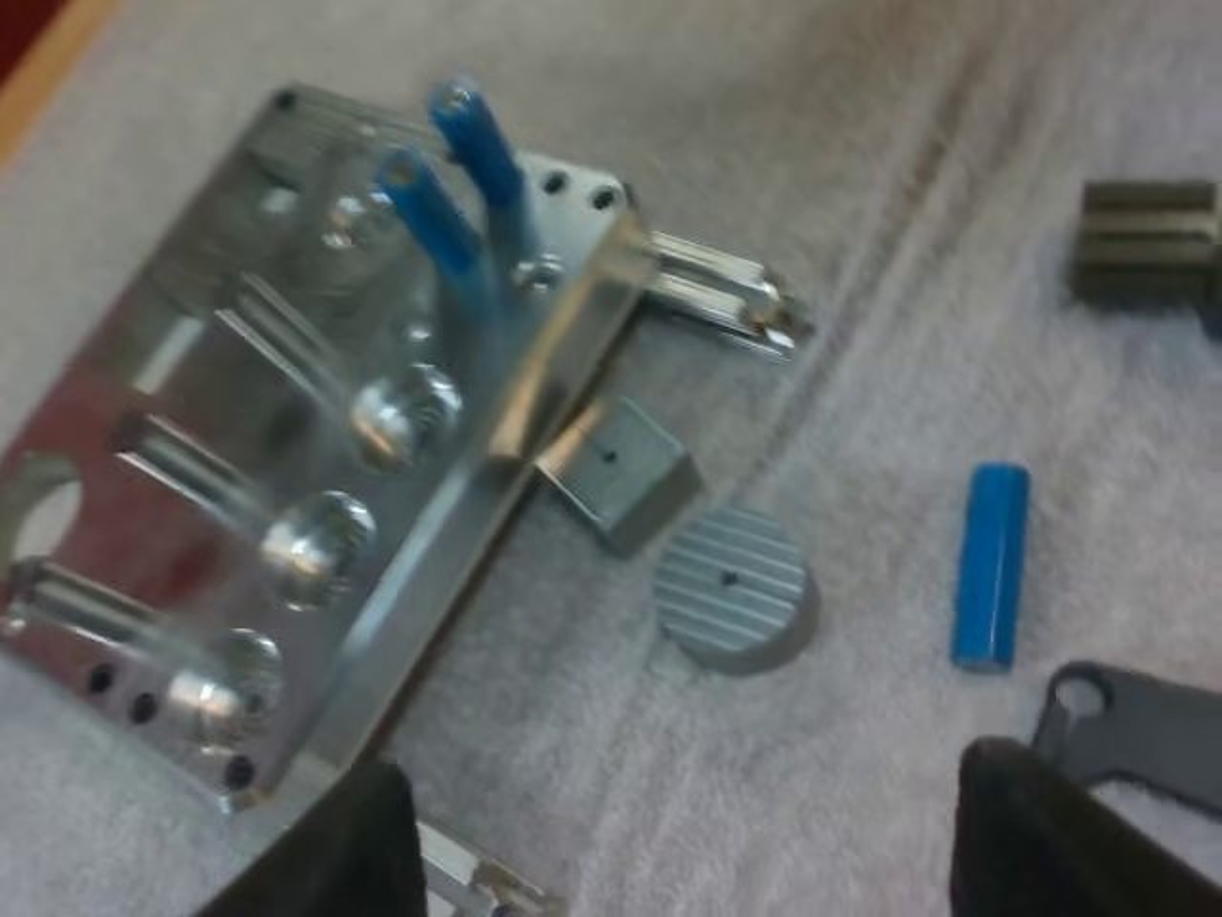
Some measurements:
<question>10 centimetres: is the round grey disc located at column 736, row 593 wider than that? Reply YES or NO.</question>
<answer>NO</answer>
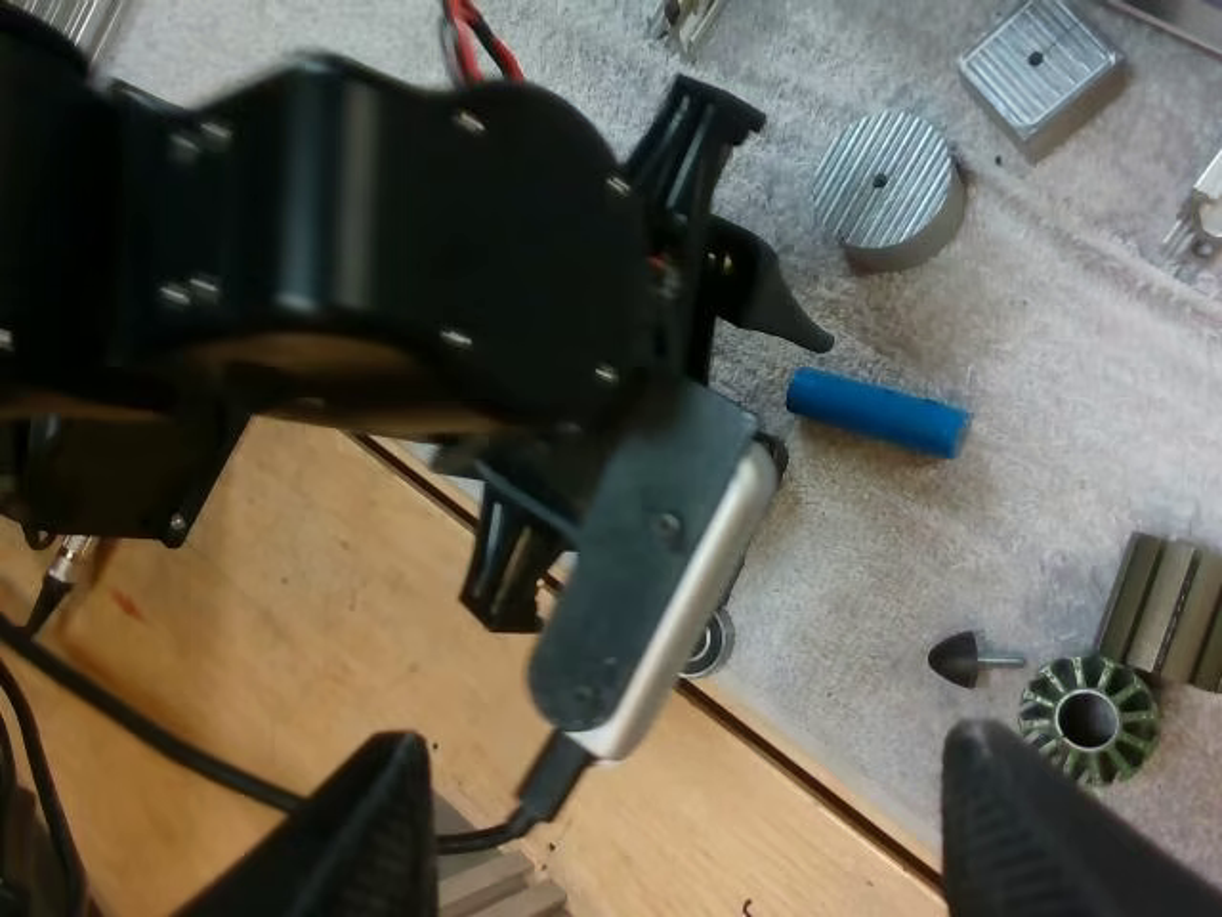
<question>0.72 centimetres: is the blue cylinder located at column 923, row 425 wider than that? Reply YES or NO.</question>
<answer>YES</answer>
